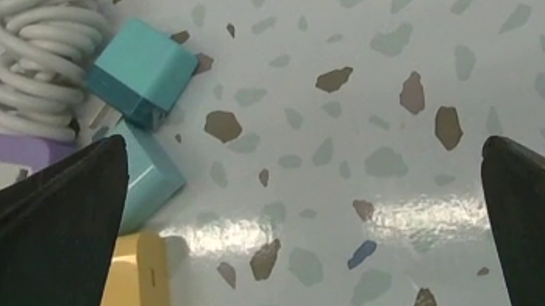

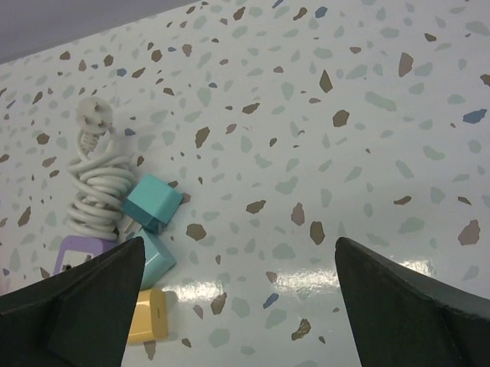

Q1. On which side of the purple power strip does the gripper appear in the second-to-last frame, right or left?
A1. right

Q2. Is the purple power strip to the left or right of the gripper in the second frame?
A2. left

